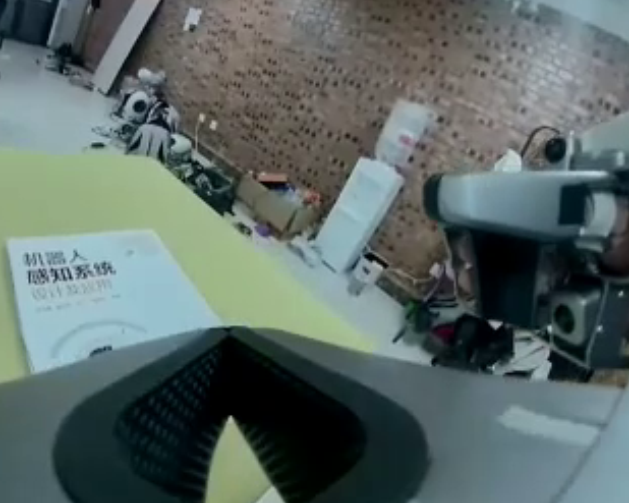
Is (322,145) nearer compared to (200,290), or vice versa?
(200,290)

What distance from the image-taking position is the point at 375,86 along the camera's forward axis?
2.369 m

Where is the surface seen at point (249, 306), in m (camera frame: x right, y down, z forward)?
(-0.080, 0.071, 0.393)

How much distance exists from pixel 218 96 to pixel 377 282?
8.377 feet

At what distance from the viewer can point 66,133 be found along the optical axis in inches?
76.59

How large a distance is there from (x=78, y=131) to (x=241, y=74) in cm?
182.9

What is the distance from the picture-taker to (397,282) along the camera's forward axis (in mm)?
2568

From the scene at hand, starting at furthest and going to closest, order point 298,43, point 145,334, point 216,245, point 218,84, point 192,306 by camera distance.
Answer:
point 218,84, point 298,43, point 216,245, point 192,306, point 145,334

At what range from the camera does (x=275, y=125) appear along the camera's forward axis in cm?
283.1

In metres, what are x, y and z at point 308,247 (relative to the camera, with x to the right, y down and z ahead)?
(-0.044, -0.030, 2.437)

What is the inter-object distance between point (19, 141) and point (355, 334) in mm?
2530

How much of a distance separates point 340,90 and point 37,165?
101.93 inches

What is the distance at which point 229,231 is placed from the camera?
1.762ft

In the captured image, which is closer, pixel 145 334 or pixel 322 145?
pixel 145 334

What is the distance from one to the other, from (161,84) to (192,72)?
2.036ft

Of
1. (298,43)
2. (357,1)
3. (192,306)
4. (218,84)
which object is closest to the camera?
(192,306)

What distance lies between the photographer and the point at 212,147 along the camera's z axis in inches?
126.82

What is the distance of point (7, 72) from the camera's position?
226.3 centimetres

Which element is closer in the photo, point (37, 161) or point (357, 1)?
point (37, 161)

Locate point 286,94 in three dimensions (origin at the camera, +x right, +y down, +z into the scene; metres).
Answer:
(-0.218, -1.498, 2.729)

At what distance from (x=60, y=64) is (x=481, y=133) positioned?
20.189 feet

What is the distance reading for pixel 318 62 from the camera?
252.8 cm

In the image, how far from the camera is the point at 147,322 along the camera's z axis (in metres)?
0.272
